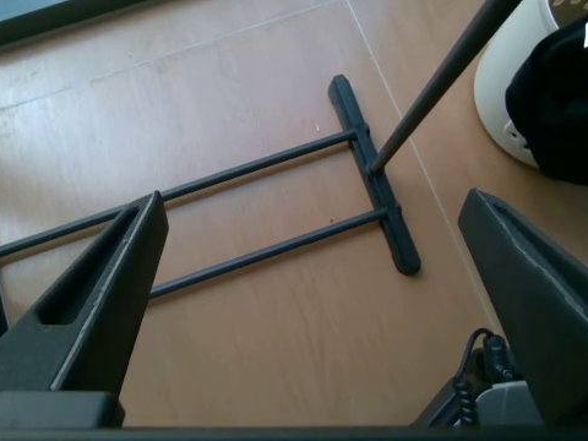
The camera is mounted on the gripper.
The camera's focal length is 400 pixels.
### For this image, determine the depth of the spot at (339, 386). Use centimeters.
69.4 cm

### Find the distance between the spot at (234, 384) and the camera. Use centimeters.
69.7 cm

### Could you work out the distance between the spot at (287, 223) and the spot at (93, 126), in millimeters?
435 mm

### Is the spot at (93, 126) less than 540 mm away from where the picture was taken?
no

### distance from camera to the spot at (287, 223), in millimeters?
758 mm

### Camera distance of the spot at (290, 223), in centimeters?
75.9 cm

